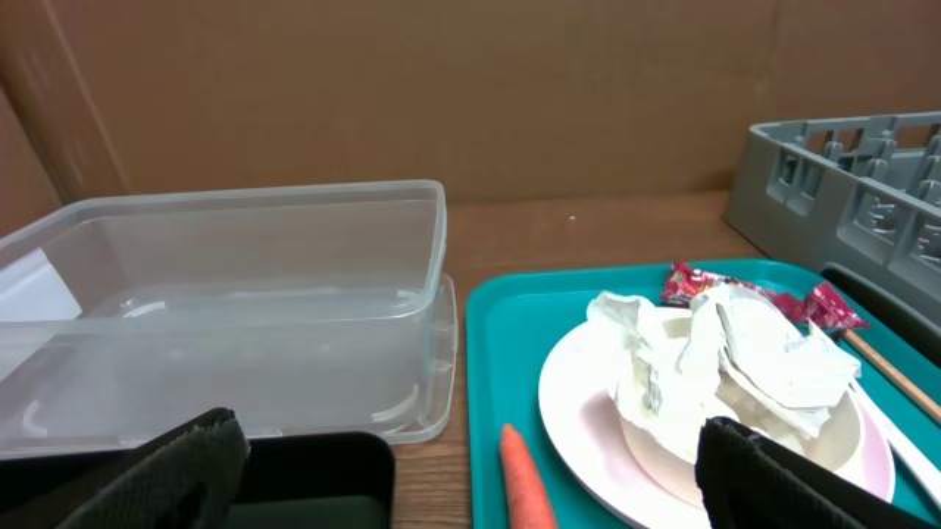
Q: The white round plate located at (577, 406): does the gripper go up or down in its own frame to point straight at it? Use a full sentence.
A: To aim directly at the white round plate located at (577, 406), the end effector must shift, in its own frame, down.
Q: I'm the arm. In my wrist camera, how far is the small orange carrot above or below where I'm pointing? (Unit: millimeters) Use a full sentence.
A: The TCP, moving up or down in the tool frame to center on the small orange carrot, needs to go 134 mm down.
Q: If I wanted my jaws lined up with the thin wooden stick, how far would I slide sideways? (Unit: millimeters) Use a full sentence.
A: The left-right offset of the thin wooden stick with respect to the end effector is 278 mm right.
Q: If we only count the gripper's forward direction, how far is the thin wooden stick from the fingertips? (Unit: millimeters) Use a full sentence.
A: Counting only the direction the gripper points, the thin wooden stick is ahead of the jaw tips by 212 mm.
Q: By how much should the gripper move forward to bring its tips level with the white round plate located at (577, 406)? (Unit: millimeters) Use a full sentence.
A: The along-axis distance from the fingertips to the white round plate works out to 160 mm.
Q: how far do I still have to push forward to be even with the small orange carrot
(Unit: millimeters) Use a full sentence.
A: The approach-axis offset between the TCP and the small orange carrot is 89 mm.
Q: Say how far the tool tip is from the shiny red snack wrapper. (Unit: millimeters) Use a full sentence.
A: The shiny red snack wrapper is located 349 mm from the end effector's fingertips.
